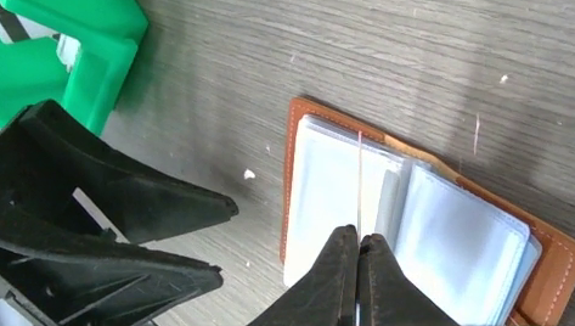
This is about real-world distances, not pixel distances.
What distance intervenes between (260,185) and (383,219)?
0.100m

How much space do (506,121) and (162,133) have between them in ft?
0.830

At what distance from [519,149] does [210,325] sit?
0.286 m

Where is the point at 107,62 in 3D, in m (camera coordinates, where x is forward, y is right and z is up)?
(0.335, -0.105, 0.059)

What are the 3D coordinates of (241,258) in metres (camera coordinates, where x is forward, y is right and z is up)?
(0.347, -0.028, -0.062)

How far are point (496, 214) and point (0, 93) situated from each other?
0.348 metres

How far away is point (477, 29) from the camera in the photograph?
0.626 feet

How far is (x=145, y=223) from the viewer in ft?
1.083

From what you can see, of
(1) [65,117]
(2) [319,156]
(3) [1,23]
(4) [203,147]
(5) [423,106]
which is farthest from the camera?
(3) [1,23]

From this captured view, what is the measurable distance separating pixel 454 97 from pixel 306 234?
0.347ft

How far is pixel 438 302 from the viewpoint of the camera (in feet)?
0.713

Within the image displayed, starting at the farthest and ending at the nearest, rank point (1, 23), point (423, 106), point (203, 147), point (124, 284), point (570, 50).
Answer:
point (1, 23) → point (203, 147) → point (124, 284) → point (423, 106) → point (570, 50)

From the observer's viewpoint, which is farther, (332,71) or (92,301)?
(92,301)

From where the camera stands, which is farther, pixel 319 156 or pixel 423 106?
pixel 319 156

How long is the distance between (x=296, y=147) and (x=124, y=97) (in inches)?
7.55

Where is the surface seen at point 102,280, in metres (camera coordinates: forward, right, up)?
(0.272, -0.089, -0.058)

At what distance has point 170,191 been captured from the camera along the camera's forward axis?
0.313m

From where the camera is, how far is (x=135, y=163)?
319 millimetres

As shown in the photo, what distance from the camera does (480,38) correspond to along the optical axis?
0.624ft

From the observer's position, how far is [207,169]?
34.9cm

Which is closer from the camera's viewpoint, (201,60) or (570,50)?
(570,50)

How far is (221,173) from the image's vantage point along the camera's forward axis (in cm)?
33.9

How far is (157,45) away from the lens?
0.355 m
